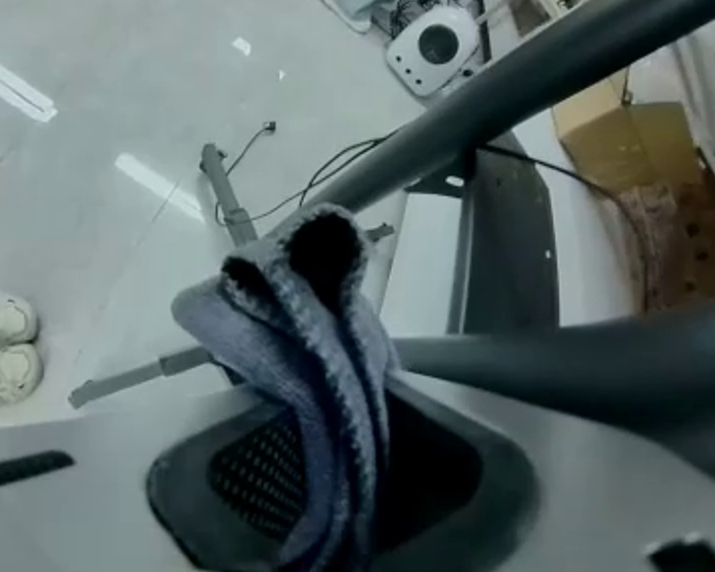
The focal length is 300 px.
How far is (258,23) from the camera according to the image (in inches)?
32.49

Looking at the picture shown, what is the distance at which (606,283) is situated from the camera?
582 mm

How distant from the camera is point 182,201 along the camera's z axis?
0.640m

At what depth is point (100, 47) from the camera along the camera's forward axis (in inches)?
19.83

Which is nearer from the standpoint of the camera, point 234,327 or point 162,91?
point 234,327

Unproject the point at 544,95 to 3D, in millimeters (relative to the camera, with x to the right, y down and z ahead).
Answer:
(141, -134, 175)

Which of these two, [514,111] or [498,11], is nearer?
[514,111]

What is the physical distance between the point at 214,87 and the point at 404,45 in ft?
2.999

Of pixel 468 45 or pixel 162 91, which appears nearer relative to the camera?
pixel 162 91

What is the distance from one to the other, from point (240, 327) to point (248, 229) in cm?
59.4

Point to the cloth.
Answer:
[300,343]

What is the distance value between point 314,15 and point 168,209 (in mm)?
1113

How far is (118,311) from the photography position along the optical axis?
0.536 metres

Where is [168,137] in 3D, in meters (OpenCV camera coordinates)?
(-0.485, -0.363, 0.628)

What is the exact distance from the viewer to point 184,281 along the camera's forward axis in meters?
0.627

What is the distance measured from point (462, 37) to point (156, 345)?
1.537 meters

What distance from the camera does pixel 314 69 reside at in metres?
0.949

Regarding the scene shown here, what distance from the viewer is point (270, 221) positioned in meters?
0.782
